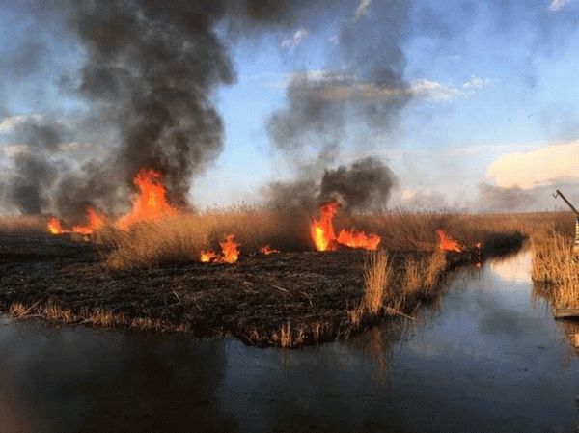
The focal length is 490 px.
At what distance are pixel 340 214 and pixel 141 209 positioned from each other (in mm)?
12925

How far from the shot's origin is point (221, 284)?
14.8m

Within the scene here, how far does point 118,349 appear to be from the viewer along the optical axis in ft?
31.7

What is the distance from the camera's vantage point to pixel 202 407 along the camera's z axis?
6.93 metres

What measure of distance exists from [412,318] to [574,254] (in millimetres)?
6837

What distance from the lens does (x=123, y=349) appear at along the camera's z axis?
964 cm

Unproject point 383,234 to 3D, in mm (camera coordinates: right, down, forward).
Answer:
(5914, 1153, 31000)

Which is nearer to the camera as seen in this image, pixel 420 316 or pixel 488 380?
pixel 488 380

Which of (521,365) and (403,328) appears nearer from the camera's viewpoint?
(521,365)

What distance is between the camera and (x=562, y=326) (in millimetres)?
11938

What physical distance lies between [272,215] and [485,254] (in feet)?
42.5

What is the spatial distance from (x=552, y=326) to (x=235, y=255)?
1268 cm

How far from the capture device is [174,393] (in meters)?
7.43

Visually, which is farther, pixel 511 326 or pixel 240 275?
pixel 240 275

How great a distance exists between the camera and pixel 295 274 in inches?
637

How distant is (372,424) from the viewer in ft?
20.9

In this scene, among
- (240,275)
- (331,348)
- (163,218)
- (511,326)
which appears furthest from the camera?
(163,218)

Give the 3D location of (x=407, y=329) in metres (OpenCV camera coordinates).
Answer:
(2.67, 2.55, 11.14)

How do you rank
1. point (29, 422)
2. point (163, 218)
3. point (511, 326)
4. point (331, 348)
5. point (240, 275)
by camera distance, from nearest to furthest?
1. point (29, 422)
2. point (331, 348)
3. point (511, 326)
4. point (240, 275)
5. point (163, 218)

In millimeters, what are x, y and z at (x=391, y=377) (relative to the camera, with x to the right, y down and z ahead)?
(1674, 2650, 8109)

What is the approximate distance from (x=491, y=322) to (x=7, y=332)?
1155 cm

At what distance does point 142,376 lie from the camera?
26.9 ft

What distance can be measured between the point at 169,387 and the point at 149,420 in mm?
1200
